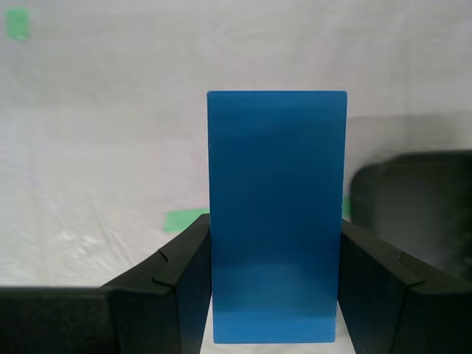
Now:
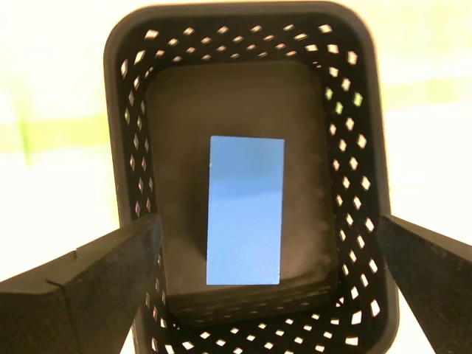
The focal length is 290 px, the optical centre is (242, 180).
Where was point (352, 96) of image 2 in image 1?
out of view
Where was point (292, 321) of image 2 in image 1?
out of view
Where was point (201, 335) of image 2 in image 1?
out of view
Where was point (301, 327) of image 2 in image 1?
out of view
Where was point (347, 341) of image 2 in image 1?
out of view
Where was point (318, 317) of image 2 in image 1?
out of view
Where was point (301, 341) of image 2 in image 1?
out of view
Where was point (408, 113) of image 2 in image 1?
out of view
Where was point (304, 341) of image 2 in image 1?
out of view
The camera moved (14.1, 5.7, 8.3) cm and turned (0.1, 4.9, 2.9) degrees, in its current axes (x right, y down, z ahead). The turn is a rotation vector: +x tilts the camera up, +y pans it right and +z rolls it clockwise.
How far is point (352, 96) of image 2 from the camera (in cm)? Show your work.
Match in image 1: out of view, so can't triangulate
Depth by eye ≈ 17.0 cm
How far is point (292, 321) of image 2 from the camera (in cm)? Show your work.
Match in image 1: out of view, so can't triangulate
Depth by eye ≈ 19.5 cm
